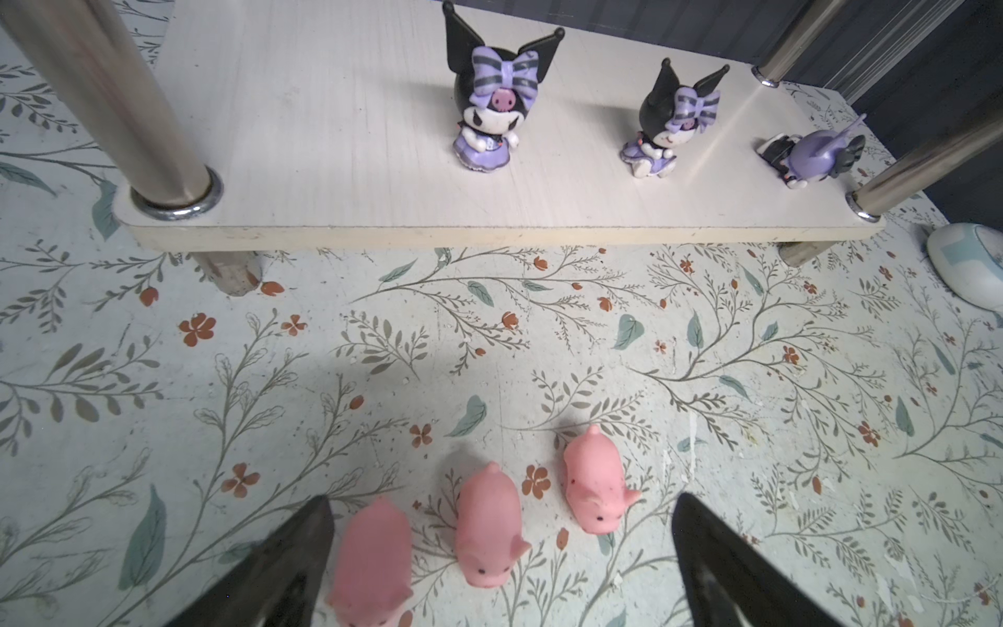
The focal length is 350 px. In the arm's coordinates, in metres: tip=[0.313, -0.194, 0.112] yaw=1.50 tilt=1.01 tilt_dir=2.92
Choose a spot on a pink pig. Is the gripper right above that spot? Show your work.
Pink pig: pixel (601, 497)
Going straight down, the gripper lands at: (456, 524)
Gap right in the image ≈ 0.070 m
Gap up in the image ≈ 0.011 m
Image right, in the arm's axes = (cos(yaw), sin(yaw)) = (cos(1.50), sin(1.50)) = (0.071, 0.997)
Image up, in the arm's axes = (-sin(yaw), cos(yaw)) = (-0.997, 0.071)
Move = gap right × image right + gap up × image up = 0.070 × (0.071, 0.997) + 0.011 × (-0.997, 0.071) = (-0.006, 0.071) m
Target = tip + move = (0.313, -0.194) + (-0.006, 0.071) = (0.307, -0.123) m
Distance to move = √((-0.006)² + 0.071²) = 0.071 m
Lined up (within 0.02 m)? 0.071 ≥ 0.02, so no
